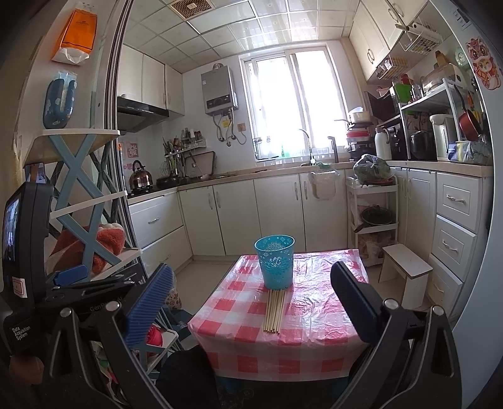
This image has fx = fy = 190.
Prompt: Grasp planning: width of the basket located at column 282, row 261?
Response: 10.9 cm

